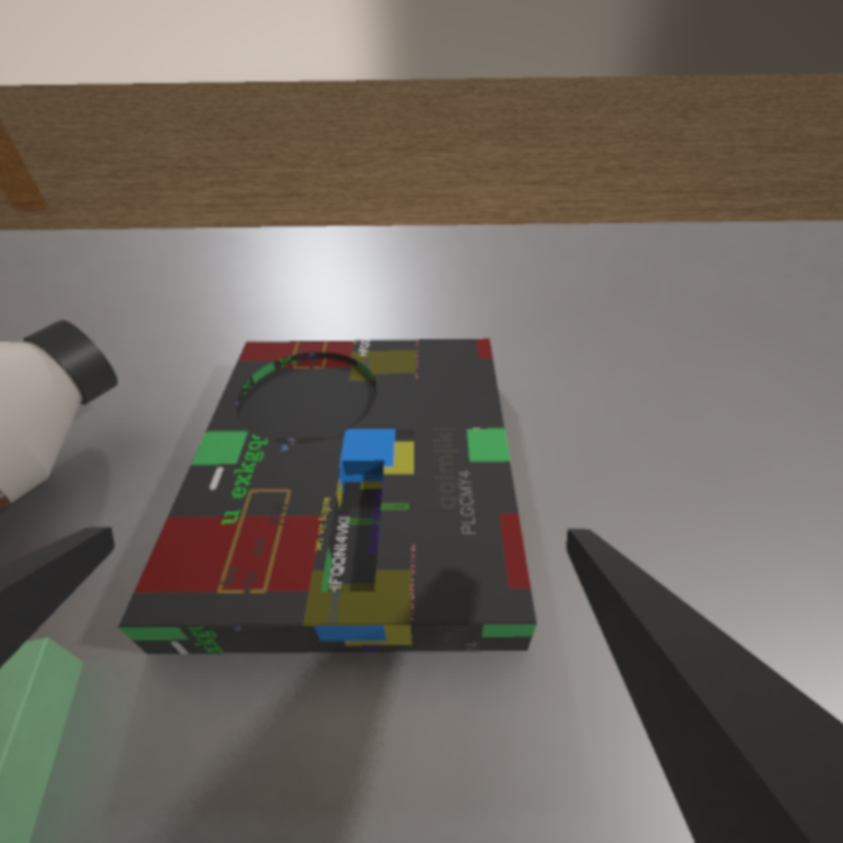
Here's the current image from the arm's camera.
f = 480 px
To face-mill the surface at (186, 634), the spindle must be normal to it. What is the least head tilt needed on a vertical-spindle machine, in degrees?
89

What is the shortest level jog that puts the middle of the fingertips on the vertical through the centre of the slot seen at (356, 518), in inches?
1

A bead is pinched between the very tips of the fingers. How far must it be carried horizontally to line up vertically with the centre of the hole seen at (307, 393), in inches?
3

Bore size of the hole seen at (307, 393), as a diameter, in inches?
2

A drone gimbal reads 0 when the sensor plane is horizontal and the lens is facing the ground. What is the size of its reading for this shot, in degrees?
45

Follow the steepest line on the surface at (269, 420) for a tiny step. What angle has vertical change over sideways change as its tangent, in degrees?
0

